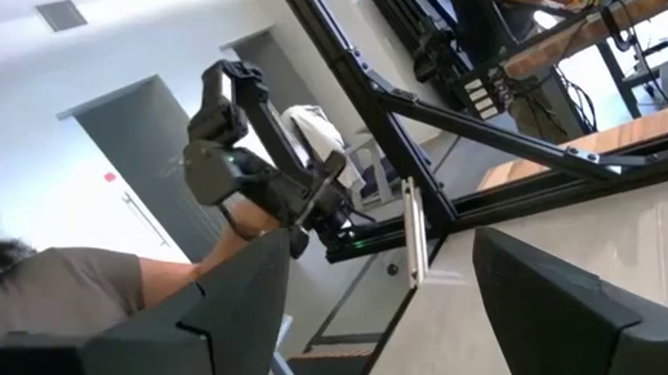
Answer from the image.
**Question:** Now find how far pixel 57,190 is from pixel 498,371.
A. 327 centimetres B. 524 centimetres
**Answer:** A.

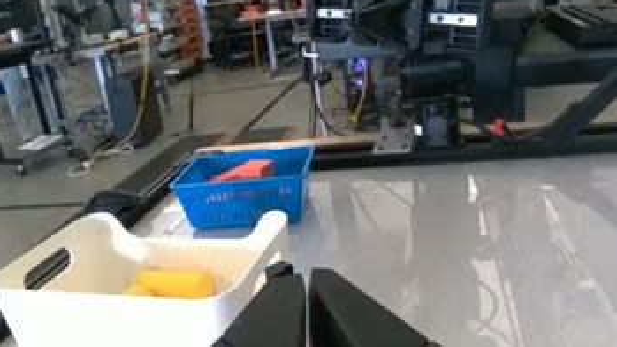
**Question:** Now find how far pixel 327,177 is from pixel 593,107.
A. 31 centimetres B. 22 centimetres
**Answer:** A.

